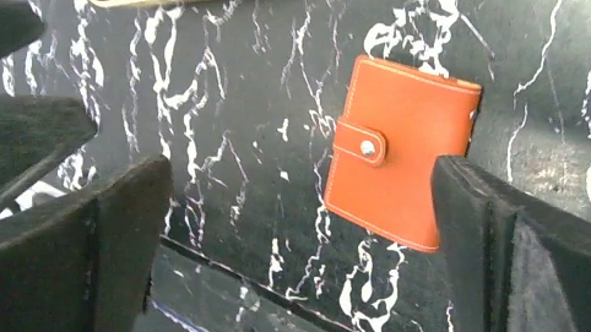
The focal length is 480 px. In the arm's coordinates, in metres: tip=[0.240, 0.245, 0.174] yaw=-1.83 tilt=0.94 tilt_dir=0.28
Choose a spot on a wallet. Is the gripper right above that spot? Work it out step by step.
Wallet: pixel (406, 116)
Where the gripper would land: (453, 115)
Error right in the picture: about -0.027 m
Error up in the picture: about -0.003 m
Picture right, in the arm's axes = (cos(yaw), sin(yaw)) = (cos(-1.83), sin(-1.83)) = (-0.256, -0.967)
Picture up, in the arm's axes = (-sin(yaw), cos(yaw)) = (0.967, -0.256)
Move = error right * picture right + error up * picture up = -0.027 * (-0.256, -0.967) + (-0.003) * (0.967, -0.256) = (0.004, 0.027) m
New position = tip + move = (0.240, 0.245) + (0.004, 0.027) = (0.244, 0.272) m
Distance to move = sqrt(0.004^2 + 0.027^2) = 0.027 m
Lined up (within 0.02 m)? 0.027 >= 0.02, so no
